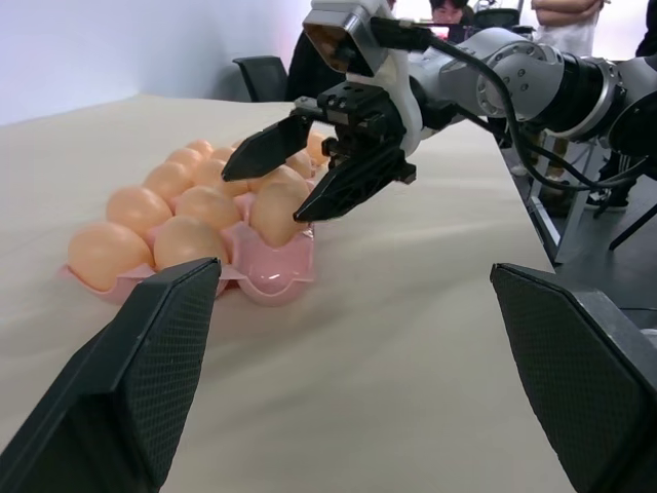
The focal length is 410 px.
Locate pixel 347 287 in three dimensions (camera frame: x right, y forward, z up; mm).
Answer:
(11, 228, -22)

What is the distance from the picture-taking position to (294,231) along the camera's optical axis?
227 millimetres

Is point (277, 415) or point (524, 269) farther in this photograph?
point (277, 415)

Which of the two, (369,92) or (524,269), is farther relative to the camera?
(369,92)

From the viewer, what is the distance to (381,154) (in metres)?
0.23

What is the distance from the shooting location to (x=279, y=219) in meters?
0.23

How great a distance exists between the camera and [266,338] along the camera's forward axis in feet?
0.63

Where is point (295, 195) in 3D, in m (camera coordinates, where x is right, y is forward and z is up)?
(-0.019, 0.241, 0.031)

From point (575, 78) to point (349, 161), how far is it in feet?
0.59

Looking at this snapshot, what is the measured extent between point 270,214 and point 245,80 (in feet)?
3.28

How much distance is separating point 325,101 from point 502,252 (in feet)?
0.50

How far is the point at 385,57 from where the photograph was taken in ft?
0.71

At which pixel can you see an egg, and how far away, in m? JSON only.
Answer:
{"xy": [278, 210], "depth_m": 0.234}

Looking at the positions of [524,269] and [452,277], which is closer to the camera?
[524,269]

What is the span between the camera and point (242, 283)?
19.6 centimetres

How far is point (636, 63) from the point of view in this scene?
285 millimetres

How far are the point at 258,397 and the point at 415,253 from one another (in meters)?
0.15

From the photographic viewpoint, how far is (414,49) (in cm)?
20.0
